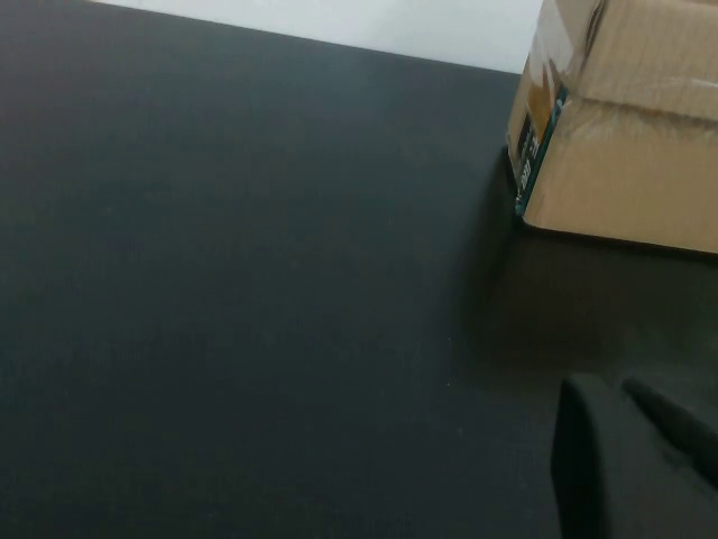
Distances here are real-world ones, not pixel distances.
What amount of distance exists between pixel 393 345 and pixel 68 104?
0.940 ft

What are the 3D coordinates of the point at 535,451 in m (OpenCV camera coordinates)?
(0.075, 0.070, 0.285)

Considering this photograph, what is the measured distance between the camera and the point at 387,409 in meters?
0.29

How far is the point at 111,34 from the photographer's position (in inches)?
21.62

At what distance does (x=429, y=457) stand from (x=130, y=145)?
274 mm

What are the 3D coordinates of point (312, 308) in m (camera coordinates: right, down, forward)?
(-0.021, 0.012, 0.333)

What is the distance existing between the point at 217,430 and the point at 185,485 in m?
0.03

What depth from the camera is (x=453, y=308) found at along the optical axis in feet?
1.14

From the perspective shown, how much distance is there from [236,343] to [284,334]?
0.02m

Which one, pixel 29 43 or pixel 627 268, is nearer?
pixel 627 268

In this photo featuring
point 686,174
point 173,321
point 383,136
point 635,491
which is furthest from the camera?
point 383,136

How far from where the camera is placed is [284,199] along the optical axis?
401 mm

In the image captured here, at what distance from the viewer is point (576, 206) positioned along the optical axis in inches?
15.58

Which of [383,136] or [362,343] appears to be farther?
[383,136]

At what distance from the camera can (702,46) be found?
323 millimetres

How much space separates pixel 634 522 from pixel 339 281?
0.29 metres

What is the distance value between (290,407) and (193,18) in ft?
1.46

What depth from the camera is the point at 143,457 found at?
25.7cm

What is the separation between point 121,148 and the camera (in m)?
0.42

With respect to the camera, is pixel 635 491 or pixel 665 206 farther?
pixel 665 206

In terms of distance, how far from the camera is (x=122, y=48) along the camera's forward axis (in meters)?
0.53

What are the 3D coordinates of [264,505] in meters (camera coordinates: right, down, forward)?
(-0.033, 0.080, 0.249)

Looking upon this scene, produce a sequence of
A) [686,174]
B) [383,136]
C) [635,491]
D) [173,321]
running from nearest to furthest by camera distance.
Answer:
[635,491], [173,321], [686,174], [383,136]
